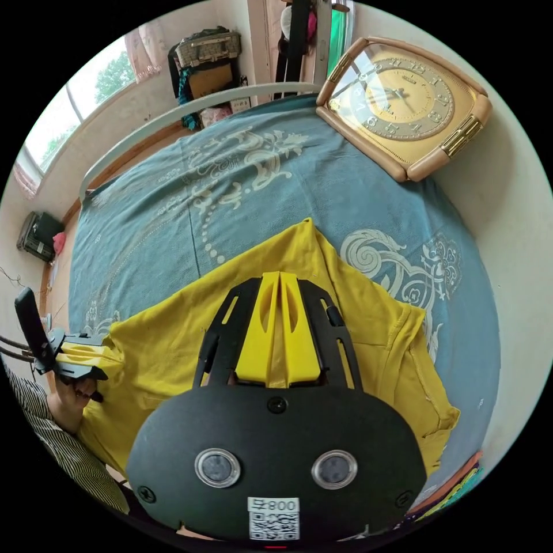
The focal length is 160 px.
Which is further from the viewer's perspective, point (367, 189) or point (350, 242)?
point (367, 189)

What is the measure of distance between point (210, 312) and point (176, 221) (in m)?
0.166

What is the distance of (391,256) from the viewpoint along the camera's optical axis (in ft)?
0.640

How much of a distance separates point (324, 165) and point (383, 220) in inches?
5.71

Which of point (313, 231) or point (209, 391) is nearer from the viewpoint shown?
point (209, 391)

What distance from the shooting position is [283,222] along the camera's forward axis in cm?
21.4

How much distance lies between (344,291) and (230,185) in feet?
0.787

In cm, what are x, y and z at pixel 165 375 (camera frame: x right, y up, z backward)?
(-14.3, -11.8, -15.0)

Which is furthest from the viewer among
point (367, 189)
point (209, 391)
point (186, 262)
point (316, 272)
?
point (367, 189)

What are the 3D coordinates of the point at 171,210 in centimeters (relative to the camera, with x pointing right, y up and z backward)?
(-18.7, 12.2, -22.8)

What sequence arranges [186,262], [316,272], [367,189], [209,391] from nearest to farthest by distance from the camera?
[209,391], [316,272], [186,262], [367,189]

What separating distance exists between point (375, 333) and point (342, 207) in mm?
181

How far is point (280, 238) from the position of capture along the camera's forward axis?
7.54 inches

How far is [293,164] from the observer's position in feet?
0.801

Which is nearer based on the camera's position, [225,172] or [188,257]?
[188,257]

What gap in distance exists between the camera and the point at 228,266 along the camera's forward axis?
0.185m

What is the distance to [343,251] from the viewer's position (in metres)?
0.200

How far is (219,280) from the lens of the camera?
0.181 meters

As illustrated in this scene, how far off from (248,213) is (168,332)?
193 millimetres

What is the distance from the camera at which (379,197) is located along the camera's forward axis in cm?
22.3

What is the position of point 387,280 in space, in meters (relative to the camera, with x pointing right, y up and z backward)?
(0.144, 0.001, -0.187)

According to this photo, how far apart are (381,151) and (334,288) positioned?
32.0 centimetres

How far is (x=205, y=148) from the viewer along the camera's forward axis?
273 mm
